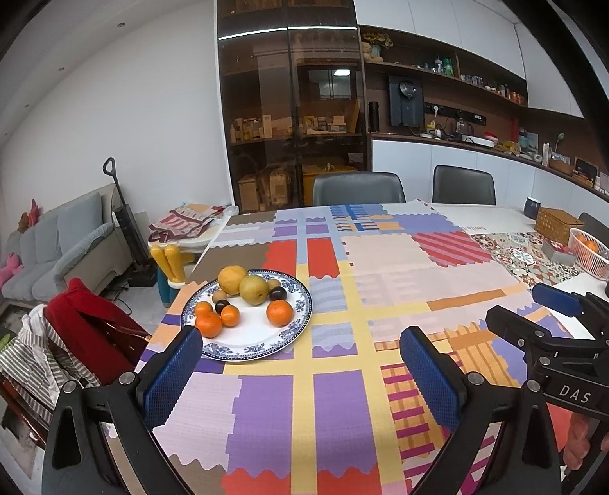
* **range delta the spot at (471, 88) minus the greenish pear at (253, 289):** 85.3 cm
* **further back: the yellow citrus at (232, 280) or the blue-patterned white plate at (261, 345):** The yellow citrus
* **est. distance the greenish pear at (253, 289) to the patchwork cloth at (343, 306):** 14.4 cm
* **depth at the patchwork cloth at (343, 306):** 37.2 cm
